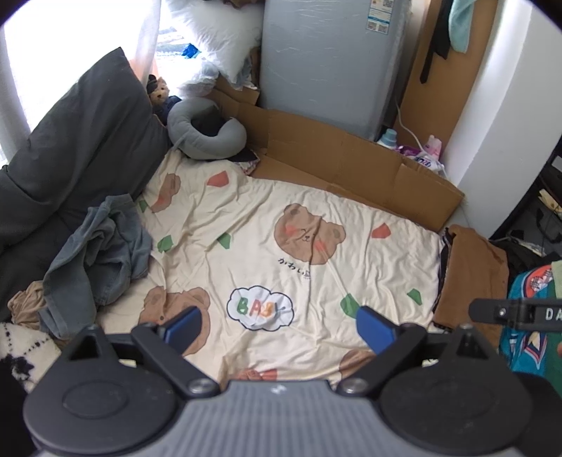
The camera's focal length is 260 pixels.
- the dark pillow near (84,147) depth (m): 0.533
- the bed near (288,253) distance to camera (m): 0.733
- distant one of point (346,362), point (374,187): point (374,187)
- range to point (476,290) (m): 0.583
- camera-to-point (291,30) distance (m): 0.624
- camera-to-point (106,98) distance (m): 0.538
